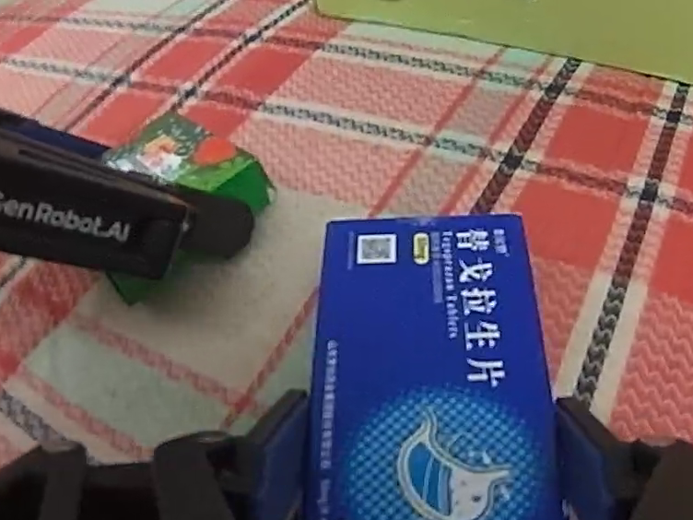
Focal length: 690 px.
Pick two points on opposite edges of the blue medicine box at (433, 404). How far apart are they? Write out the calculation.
Physical span ≈ 4.8 cm
Edges: (311, 404), (552, 405)
Apparent span = √((552 − 311)² + (405 − 404)²) = 241 px
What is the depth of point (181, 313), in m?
0.20
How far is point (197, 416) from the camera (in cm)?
17.8
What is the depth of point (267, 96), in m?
0.29
